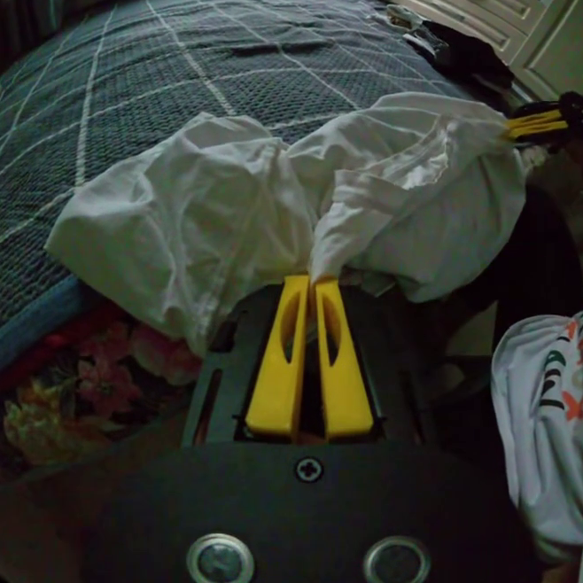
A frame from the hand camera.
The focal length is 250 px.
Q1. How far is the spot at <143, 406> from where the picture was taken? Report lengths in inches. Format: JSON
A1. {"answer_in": 8.6}

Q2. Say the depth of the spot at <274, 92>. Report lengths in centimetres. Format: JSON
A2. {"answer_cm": 36.7}

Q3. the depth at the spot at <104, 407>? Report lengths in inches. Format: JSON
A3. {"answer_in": 7.9}

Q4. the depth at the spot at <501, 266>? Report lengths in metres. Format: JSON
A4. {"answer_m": 0.520}

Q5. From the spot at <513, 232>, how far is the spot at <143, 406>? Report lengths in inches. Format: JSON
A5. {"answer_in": 30.5}

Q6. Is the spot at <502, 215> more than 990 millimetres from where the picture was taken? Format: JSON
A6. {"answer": false}

